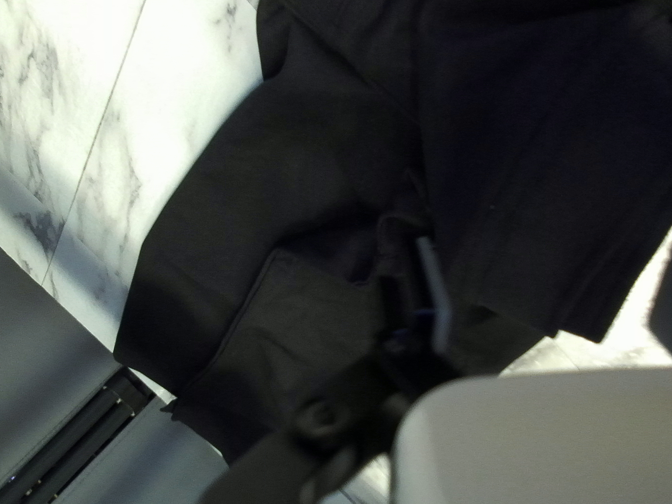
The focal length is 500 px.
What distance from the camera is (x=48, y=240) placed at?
0.484 m

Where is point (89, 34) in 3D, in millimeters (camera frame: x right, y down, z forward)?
(-141, -125, 296)

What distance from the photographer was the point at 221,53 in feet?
0.845

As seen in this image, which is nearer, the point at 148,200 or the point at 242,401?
the point at 148,200

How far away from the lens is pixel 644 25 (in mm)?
145

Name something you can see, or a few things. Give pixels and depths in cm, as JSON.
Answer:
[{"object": "dark cloth", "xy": [320, 178], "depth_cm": 25.9}]

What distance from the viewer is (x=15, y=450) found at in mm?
510

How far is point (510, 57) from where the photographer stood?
0.537 ft

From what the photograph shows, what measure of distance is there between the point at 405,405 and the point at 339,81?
0.147 meters

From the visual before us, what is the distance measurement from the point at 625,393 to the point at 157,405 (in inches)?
23.83

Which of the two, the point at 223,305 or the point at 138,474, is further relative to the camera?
the point at 138,474

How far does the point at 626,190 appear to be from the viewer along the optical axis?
154 mm

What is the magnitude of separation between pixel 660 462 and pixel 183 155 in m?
0.297

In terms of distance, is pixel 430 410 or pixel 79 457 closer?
pixel 430 410

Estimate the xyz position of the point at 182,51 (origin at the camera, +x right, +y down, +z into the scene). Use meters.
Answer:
(-0.080, -0.105, 0.269)

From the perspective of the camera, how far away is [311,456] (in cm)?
9.3

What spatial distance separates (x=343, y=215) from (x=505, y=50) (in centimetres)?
12.2

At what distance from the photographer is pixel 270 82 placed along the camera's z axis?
222 mm
